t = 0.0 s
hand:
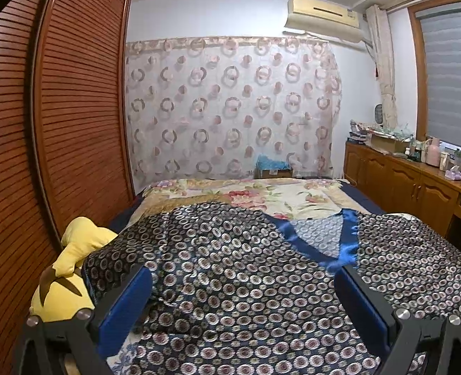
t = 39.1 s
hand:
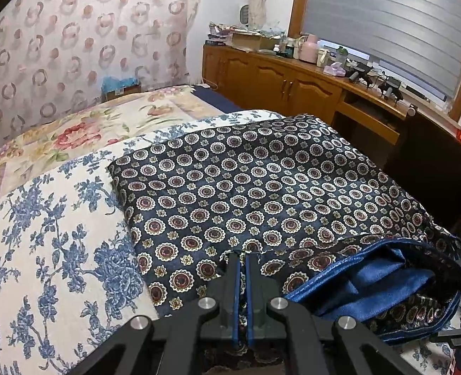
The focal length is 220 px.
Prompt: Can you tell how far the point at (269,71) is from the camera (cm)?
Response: 140.8 cm

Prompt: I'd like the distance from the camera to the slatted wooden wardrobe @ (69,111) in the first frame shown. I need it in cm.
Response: 64.2 cm

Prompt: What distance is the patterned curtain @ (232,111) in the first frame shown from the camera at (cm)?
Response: 205.5 cm

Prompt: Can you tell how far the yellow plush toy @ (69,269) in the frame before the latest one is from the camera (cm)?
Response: 38.4 cm

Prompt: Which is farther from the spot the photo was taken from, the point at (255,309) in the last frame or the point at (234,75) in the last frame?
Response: the point at (234,75) in the last frame

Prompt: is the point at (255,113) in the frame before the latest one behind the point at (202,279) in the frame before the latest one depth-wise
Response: yes

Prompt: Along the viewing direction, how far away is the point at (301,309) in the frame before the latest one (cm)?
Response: 23.4 cm

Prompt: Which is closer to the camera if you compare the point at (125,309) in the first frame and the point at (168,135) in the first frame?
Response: the point at (125,309) in the first frame

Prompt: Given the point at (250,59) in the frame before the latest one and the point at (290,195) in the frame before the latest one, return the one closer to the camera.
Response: the point at (290,195) in the frame before the latest one

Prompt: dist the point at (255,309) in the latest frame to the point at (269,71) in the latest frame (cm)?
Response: 162.6 cm

